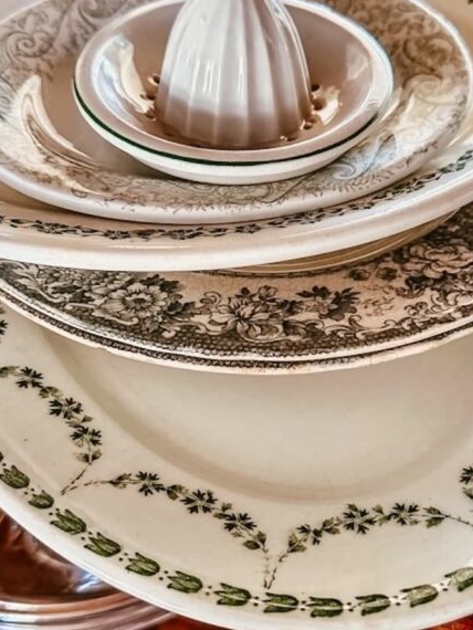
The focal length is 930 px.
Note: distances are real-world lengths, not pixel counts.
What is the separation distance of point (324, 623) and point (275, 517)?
4 cm

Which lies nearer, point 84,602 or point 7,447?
point 7,447

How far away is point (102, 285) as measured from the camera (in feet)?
0.96

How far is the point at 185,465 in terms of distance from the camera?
0.30m

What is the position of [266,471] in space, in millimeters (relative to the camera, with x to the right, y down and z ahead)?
(10, 50, 297)

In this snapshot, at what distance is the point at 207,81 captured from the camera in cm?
34

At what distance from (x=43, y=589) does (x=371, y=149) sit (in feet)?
1.09

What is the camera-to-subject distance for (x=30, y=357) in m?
0.32

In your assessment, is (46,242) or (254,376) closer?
(46,242)

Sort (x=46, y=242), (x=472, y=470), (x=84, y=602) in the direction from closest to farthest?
(x=46, y=242) < (x=472, y=470) < (x=84, y=602)

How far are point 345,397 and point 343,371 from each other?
0.04 feet

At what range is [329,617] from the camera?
0.25m

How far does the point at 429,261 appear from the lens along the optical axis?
11.3 inches

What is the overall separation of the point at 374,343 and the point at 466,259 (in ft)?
0.15

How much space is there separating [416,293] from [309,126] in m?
0.10

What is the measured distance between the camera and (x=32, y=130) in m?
0.32

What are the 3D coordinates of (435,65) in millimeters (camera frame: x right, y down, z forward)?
(74, -92, 342)

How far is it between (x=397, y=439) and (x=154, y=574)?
0.30ft

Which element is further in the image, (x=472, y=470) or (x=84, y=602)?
(x=84, y=602)

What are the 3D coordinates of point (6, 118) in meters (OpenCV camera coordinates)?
(-0.08, -0.07, 0.32)

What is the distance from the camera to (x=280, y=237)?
242 millimetres

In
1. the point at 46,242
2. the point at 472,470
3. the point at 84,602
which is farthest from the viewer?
the point at 84,602

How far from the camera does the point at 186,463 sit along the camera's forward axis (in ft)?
0.98
